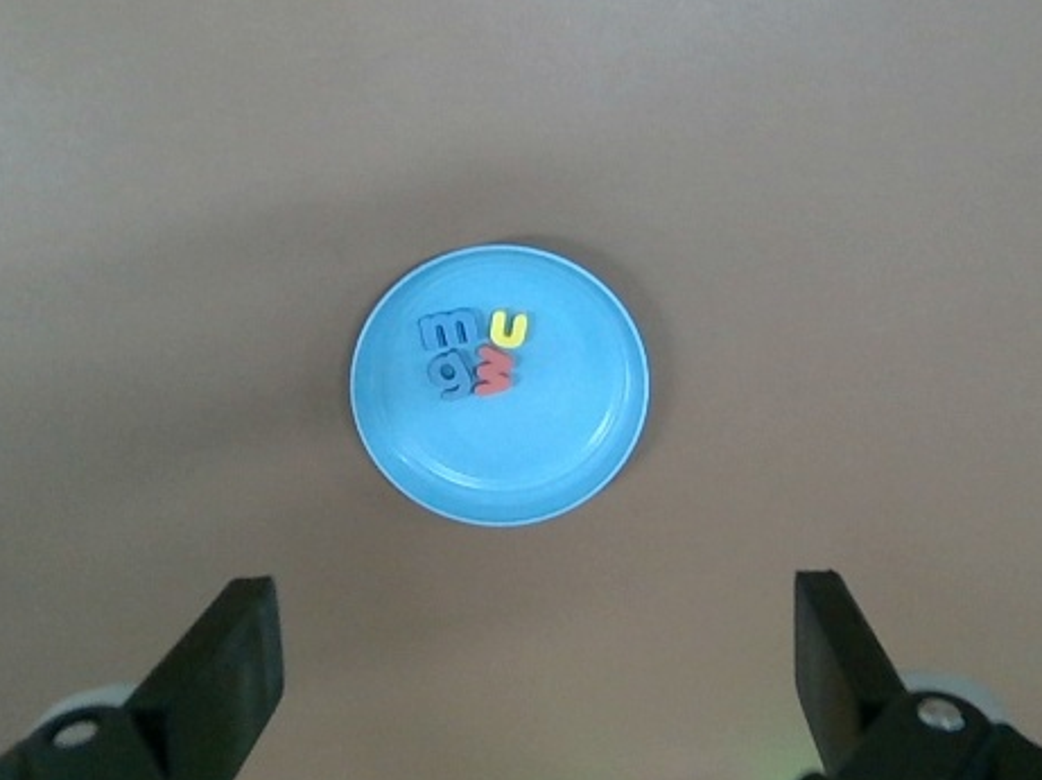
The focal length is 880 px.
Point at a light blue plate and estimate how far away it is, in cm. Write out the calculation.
Location: (493, 435)
Opposite edges: (351, 385), (647, 385)
Size in pixels = 647 - 351 = 296 px
Real size ≈ 19.6 cm
Depth = focal length · real size / size in pixels = 880 · 19.6 / 296 = 58.3 cm
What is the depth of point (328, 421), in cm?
60.5
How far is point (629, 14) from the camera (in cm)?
55.3
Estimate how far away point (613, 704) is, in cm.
66.9
